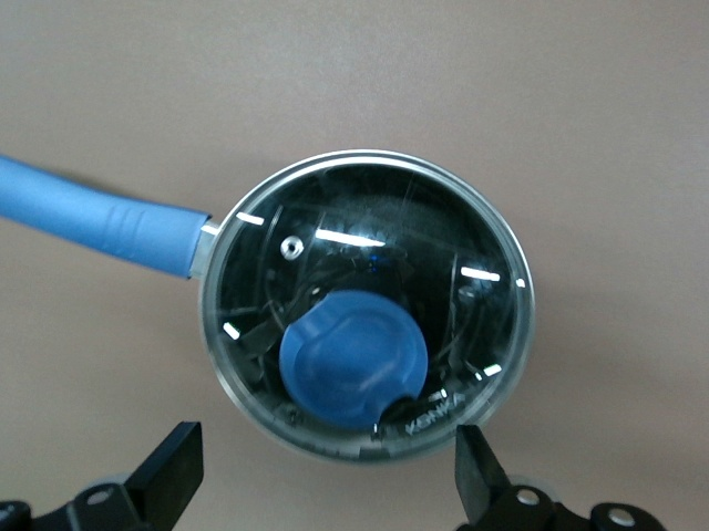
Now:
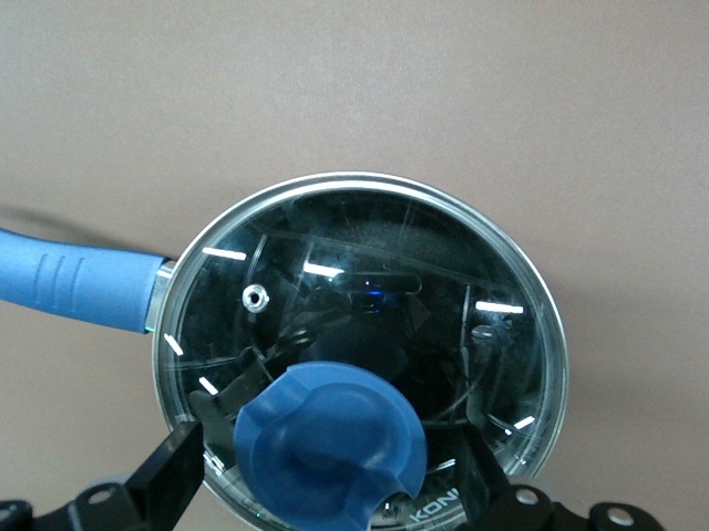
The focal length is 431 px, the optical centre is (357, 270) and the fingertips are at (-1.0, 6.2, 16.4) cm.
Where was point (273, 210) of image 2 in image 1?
[309, 178]
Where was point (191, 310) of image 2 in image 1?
[229, 262]
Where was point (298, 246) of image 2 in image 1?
[316, 213]
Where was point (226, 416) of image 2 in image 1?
[247, 354]
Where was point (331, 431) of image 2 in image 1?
[355, 346]
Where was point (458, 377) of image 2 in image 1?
[445, 330]
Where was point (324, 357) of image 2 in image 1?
[352, 289]
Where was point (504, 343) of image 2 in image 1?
[483, 303]
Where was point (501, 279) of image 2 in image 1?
[484, 248]
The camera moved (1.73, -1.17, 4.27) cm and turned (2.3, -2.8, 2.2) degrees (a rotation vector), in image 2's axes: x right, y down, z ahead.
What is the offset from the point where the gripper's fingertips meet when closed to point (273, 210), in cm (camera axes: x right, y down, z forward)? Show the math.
Match in image 1: (309, 178)
Lens distortion: small
With the camera's turn undone = (309, 178) rotated by (-2.3, 2.8, -2.2) degrees = (327, 198)
Shift in x = 327 - 273 = 54 px
Pixels from centre = 327 - 357 = -30 px
Depth = (focal length * move right - pixels from centre * move ahead) / shift = (431 * 1.73 - (-30) * 4.27) / 54 = (745.63 - (-128.1)) / 54 = 873.73 / 54 = 16.2 cm
Right of the camera = (x - centre x) * depth / focal length = (273 - 357) * 16.2 / 431 = -3.2 cm
Down from the camera = (y - centre y) * depth / focal length = (210 - 270) * 16.2 / 431 = -2.3 cm
From the fingertips = (right, down, depth) - fingertips = (-3.2, -2.3, 16.2) - (-1.0, 6.2, 16.4) = (-2.2, -8.5, -0.2) cm
Would the fingertips close on that exact spot? no
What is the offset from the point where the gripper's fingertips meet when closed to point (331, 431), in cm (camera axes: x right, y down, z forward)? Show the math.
Match in image 1: (355, 346)
Lens distortion: small
With the camera's turn undone = (355, 346) rotated by (-2.3, 2.8, -2.2) degrees = (379, 364)
Shift in y = 364 - 431 = -67 px
Pixels from centre = 364 - 270 = 94 px
Depth = (focal length * move down - pixels from centre * move ahead) / shift = (431 * (-1.17) - 94 * 4.27) / (-67) = (-504.27 - 401.38) / (-67) = -905.65 / (-67) = 13.5 cm
Right of the camera = (x - centre x) * depth / focal length = (331 - 357) * 13.5 / 431 = -0.8 cm
Down from the camera = (y - centre y) * depth / focal length = (431 - 270) * 13.5 / 431 = 5.0 cm
From the fingertips = (right, down, depth) - fingertips = (-0.8, 5.0, 13.5) - (-1.0, 6.2, 16.4) = (0.2, -1.2, -2.9) cm
Would the fingertips close on that exact spot? maybe
